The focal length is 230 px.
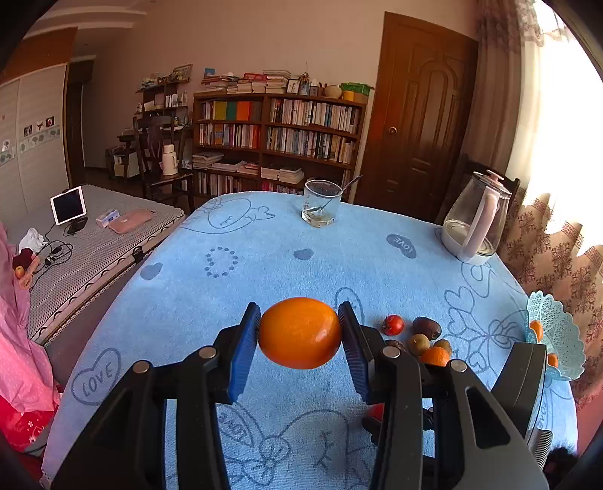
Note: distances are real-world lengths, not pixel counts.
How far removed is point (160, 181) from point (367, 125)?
5.706 feet

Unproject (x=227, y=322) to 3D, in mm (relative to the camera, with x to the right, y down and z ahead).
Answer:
(-82, 85, 248)

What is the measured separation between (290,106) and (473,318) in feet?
6.34

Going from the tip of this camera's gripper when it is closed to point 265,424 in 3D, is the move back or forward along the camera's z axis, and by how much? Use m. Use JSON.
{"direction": "forward", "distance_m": 0.032}

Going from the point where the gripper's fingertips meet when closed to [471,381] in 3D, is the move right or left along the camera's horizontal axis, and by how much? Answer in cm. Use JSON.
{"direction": "right", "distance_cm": 5.6}

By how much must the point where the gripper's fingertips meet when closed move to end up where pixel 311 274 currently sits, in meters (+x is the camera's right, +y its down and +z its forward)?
(0.018, 0.003, 0.205)

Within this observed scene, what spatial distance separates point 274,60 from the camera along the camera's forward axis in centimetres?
153.8

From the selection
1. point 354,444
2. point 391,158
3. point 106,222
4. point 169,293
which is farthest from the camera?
point 391,158

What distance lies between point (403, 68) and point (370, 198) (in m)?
1.25

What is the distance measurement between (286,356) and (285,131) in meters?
2.01

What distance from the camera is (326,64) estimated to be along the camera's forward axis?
57.87 inches

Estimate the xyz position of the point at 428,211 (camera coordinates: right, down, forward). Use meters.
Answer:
(1.194, -0.338, 1.886)

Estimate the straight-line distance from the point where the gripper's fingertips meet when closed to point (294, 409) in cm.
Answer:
12.6

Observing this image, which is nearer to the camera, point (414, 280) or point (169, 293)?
point (169, 293)

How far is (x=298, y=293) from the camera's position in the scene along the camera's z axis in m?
0.30

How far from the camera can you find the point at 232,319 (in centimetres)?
25.3

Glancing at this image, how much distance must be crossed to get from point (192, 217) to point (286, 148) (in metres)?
1.67

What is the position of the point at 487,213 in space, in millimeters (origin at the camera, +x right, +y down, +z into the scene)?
(345, -64, 318)

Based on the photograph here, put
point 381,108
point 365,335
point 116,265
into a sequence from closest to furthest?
point 365,335, point 116,265, point 381,108

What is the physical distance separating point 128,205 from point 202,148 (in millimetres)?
1254

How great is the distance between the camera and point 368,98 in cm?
156.8

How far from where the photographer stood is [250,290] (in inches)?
11.54

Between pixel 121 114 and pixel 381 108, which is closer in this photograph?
pixel 381 108

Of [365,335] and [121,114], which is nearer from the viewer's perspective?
[365,335]

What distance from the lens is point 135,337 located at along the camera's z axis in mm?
199

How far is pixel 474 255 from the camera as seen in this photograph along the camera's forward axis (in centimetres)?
37.2

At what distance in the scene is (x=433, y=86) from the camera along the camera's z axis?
1336 mm
